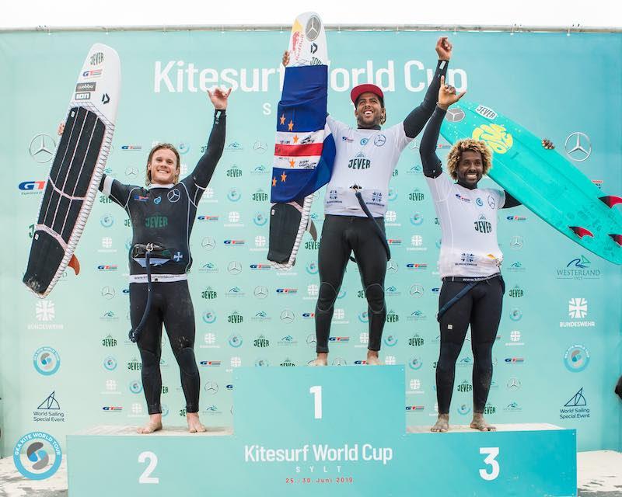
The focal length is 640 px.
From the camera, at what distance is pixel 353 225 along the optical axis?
11.2ft

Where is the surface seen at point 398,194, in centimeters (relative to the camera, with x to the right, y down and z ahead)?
(67, -41, 488)

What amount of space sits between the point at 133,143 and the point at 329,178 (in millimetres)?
2016

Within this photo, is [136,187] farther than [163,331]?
No

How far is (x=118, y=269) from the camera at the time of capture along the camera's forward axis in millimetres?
4816

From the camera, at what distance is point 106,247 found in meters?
4.82

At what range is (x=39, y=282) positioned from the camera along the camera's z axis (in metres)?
3.65

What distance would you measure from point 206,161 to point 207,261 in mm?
1448

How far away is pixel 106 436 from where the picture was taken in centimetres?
312

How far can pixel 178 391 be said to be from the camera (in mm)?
4754

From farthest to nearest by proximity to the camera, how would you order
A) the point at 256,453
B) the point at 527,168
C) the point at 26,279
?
the point at 527,168 → the point at 26,279 → the point at 256,453

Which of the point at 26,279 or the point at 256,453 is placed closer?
the point at 256,453

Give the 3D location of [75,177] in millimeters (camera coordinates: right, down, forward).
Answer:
(-1338, -403, 3619)

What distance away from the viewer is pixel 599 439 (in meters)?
4.86

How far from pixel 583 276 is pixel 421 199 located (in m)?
1.39

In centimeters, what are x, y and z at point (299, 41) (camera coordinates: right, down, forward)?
(-6, -115, 355)

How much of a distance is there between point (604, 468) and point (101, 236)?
3.95m

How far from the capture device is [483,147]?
3.57 meters

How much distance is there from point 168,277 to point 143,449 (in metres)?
0.86

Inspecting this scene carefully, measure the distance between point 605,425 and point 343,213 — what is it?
9.69ft

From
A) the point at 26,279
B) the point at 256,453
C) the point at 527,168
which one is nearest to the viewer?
the point at 256,453

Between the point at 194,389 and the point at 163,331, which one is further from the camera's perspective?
the point at 163,331

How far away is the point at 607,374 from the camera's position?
4.90 m
